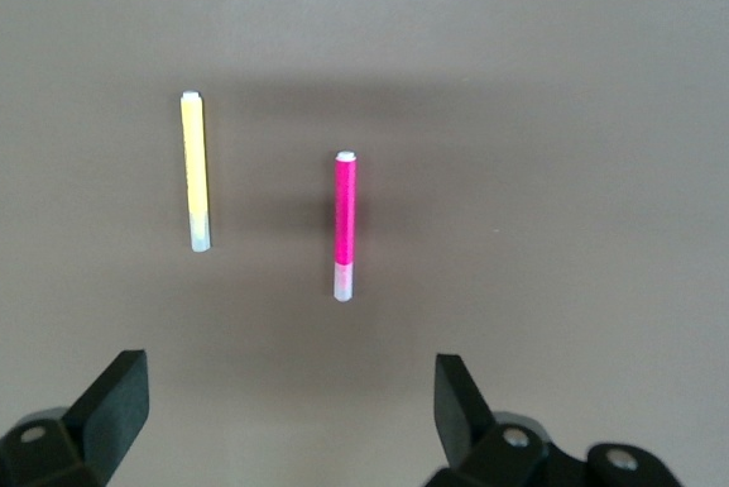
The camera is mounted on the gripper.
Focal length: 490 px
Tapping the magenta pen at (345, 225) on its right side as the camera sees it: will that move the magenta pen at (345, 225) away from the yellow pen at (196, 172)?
no

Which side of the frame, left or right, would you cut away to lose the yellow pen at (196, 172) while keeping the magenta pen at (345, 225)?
left

